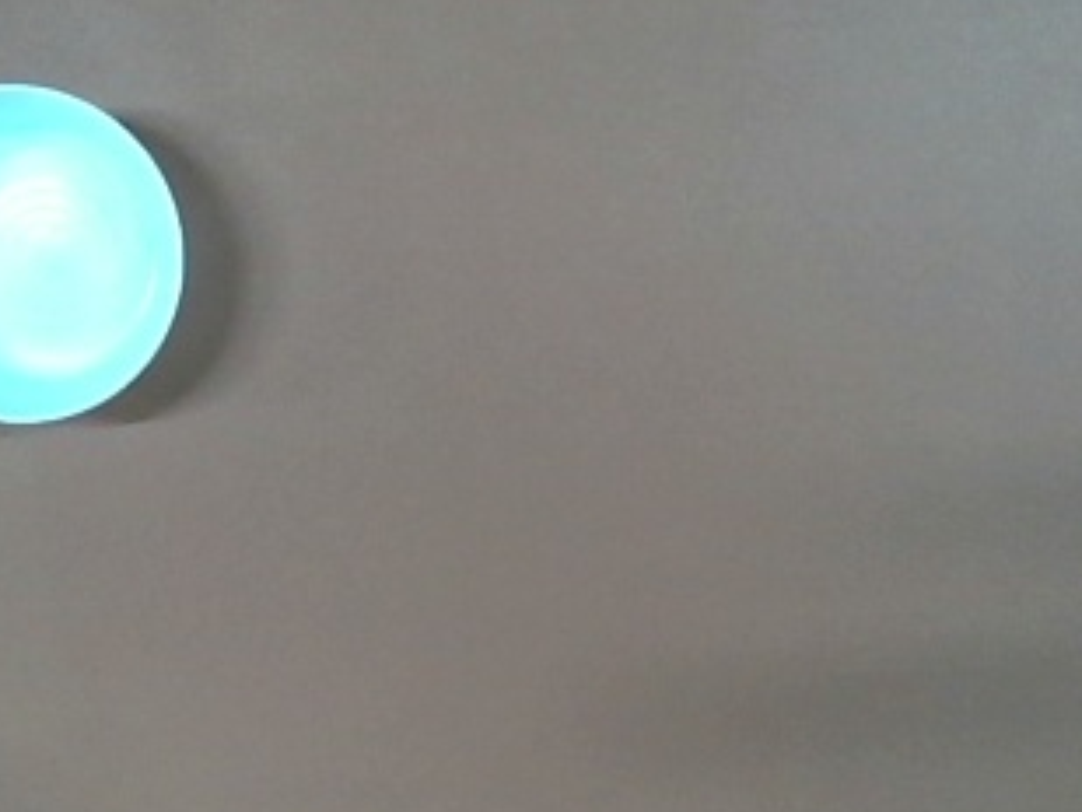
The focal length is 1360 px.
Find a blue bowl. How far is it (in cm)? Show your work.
Location: (12, 253)
Edge pixels: (17, 85), (17, 421)
Size in the image = 421 - 85 = 336 px
Real size ≈ 12.2 cm
Distance from the camera = focal length · real size / size in the image = 1360 · 12.2 / 336 = 49.4 cm
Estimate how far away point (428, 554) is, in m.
0.537
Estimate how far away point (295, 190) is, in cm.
51.8
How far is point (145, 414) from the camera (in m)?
0.533
